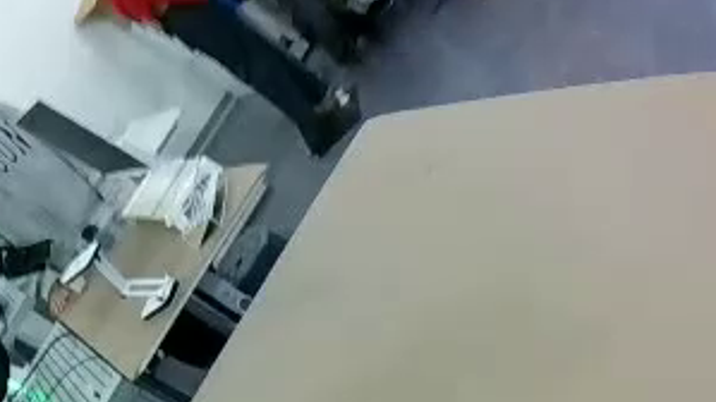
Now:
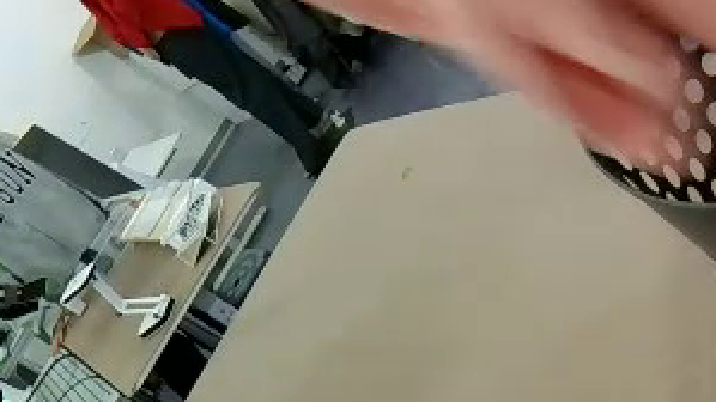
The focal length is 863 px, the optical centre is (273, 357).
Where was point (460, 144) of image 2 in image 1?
[487, 142]
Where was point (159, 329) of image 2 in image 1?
[163, 311]
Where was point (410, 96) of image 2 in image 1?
[416, 76]
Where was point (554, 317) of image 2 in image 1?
[589, 333]
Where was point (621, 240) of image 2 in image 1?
[659, 256]
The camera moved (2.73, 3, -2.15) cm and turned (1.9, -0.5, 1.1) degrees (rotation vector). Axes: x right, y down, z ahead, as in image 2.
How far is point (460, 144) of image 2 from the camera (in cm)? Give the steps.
Same point in image 1: (487, 142)
Lens distortion: too large to triangulate
Depth: about 93.4 cm
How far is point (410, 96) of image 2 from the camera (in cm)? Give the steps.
Same point in image 1: (416, 76)
Lens distortion: too large to triangulate
Depth: about 361.1 cm
